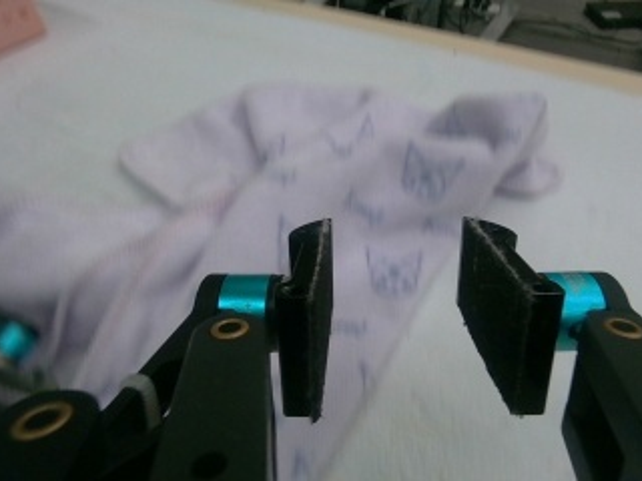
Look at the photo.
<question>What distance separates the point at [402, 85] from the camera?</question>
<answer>Around 329 mm.</answer>
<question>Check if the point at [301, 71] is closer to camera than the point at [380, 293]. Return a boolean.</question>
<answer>False</answer>
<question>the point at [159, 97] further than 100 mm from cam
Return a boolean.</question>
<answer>True</answer>
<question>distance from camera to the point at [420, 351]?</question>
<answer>Around 187 mm.</answer>
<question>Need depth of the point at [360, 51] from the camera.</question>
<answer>Around 370 mm.</answer>
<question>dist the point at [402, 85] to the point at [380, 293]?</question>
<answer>Around 191 mm.</answer>
